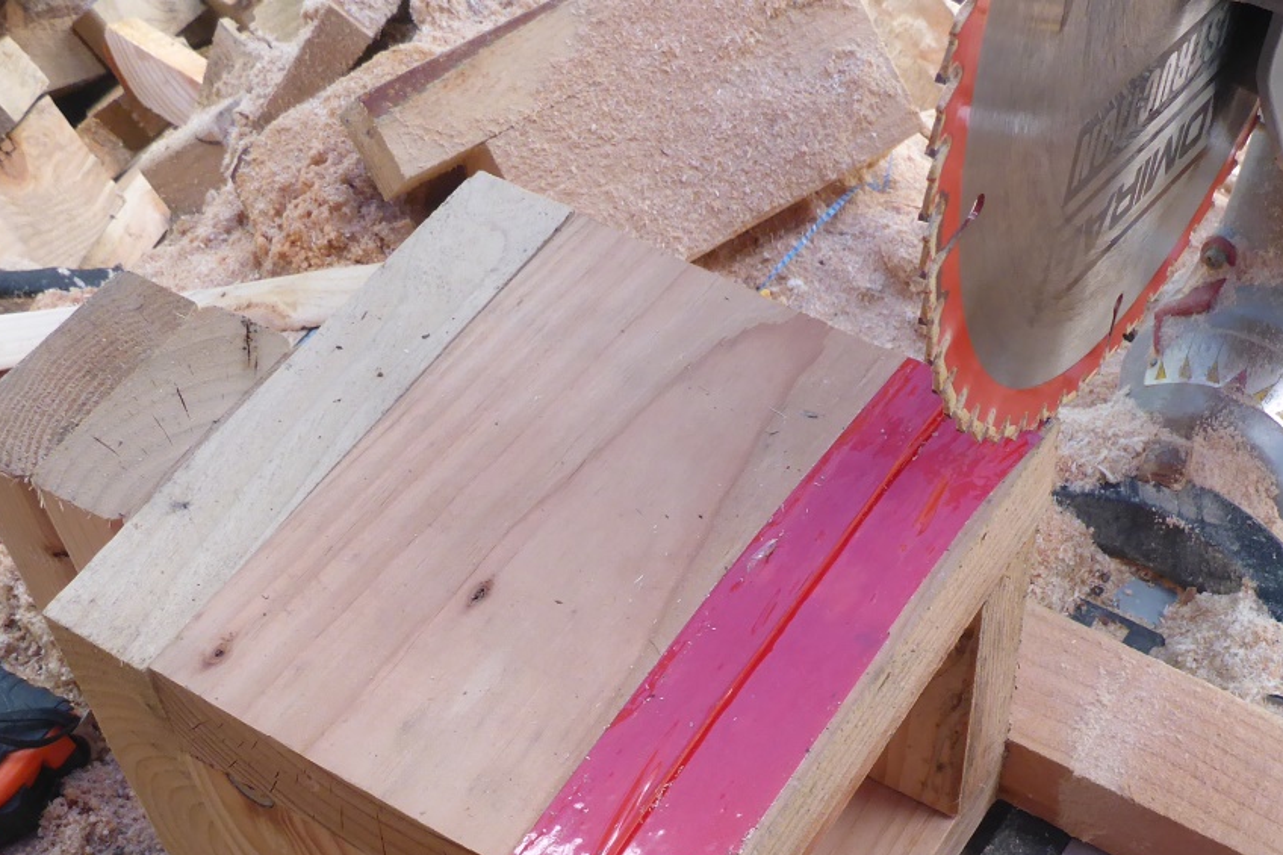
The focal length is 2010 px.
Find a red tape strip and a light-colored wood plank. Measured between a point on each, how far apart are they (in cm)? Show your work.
Red tape strip: pixel (725, 766), depth ≈ 57.5 cm
Light-colored wood plank: pixel (516, 545), depth ≈ 61.8 cm
Gap in the image plane ≈ 9.0 cm
Depth gap = 61.8 − 57.5 = 4.3 cm
Distance = √(gap in the image plane² + depth gap²) = √(9.0² + 4.3²) = 10.0 cm
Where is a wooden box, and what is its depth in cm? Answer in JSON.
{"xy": [569, 684], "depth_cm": 58.9}
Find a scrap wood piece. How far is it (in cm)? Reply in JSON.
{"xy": [115, 413], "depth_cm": 69.2}
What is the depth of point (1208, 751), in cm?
76.7
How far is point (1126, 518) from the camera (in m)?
0.902
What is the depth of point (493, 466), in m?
0.637
